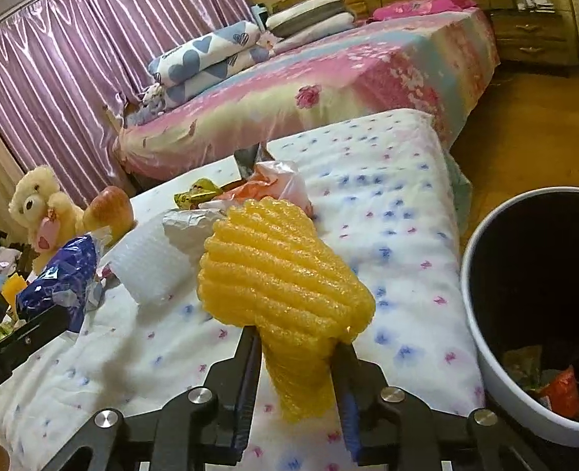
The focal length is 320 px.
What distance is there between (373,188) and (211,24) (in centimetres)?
323.3

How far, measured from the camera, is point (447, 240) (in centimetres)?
20.0

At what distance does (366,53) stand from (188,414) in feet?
3.019

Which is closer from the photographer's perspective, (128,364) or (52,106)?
(128,364)

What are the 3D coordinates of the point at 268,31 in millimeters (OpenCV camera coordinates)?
(-146, -1389, 1842)

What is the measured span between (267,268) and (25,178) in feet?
2.182

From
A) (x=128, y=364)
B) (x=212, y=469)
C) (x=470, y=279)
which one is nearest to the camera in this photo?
(x=212, y=469)

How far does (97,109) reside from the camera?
211.1 centimetres

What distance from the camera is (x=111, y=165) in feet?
7.558

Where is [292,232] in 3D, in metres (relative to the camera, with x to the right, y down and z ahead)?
(0.001, -0.001, 0.133)

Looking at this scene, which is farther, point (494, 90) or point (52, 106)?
point (52, 106)

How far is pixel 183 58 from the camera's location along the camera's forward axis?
1.565 m

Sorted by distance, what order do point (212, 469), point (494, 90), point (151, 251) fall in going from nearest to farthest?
point (212, 469) → point (151, 251) → point (494, 90)

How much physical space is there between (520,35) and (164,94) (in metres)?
2.322

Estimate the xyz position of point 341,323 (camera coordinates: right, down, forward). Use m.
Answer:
(0.017, 0.029, 0.101)

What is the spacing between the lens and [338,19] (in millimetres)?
1647

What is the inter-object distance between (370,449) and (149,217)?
48.8 cm

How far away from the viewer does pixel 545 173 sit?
823 millimetres

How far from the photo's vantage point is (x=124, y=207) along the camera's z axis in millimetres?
461

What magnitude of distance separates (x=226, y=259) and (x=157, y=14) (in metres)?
3.148

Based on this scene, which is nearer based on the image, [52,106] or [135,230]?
[135,230]

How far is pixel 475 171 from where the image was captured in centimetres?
97.9

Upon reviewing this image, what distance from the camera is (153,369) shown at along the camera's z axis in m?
0.217
